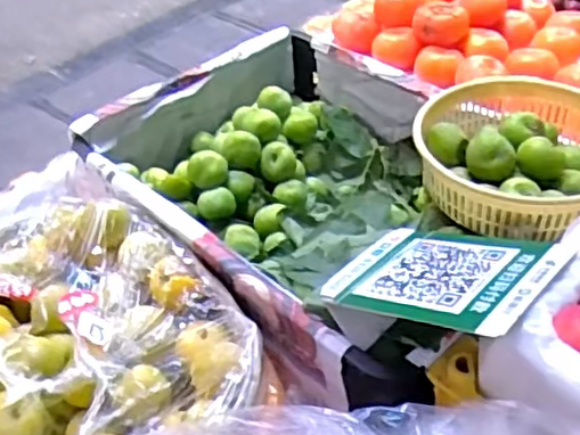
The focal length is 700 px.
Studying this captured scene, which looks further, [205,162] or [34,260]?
[205,162]

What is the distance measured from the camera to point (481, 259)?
0.537 metres

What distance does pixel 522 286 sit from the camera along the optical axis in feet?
1.593

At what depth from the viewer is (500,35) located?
0.909 meters

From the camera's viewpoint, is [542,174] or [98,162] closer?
[542,174]

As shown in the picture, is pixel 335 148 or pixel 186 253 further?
pixel 335 148

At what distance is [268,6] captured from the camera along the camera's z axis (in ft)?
7.014

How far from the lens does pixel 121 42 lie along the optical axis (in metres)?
2.047

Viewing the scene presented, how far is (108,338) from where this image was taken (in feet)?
1.906

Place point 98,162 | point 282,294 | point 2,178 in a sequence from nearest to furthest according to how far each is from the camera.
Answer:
point 282,294 < point 98,162 < point 2,178

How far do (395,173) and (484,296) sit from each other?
0.405m

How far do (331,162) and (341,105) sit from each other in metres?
0.106

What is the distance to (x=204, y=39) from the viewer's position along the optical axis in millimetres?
2027

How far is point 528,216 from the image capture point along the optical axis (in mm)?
595

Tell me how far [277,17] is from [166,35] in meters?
0.336

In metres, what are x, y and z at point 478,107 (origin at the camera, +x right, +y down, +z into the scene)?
(0.194, -0.113, 0.725)

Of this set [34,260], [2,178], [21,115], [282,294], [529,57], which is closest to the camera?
[282,294]

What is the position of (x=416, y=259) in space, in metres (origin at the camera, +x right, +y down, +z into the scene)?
(0.102, 0.034, 0.567)

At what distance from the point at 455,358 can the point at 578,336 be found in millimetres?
106

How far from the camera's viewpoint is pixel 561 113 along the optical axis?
716 mm

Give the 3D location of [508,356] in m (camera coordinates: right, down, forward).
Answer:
(0.146, 0.093, 0.469)

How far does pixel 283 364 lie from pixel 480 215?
0.225 meters

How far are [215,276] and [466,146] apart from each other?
0.260 m
